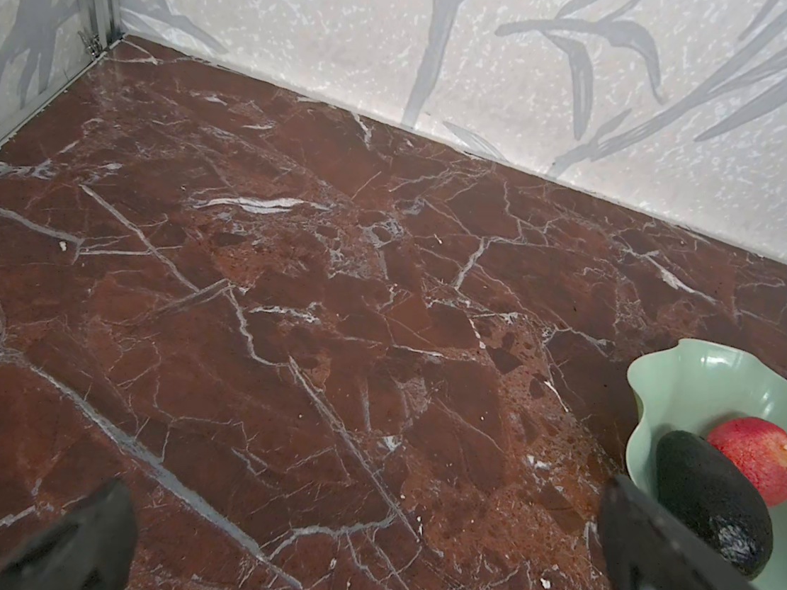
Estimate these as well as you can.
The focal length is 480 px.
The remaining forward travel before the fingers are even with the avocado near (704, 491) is 14.6 centimeters.
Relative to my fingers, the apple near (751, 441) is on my right.
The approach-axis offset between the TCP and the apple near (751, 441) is 18.7 centimeters.
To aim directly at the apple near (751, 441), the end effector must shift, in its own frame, down.
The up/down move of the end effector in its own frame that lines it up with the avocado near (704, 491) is 19.6 centimeters down.
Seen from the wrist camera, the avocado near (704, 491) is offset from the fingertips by 22.8 centimeters right.
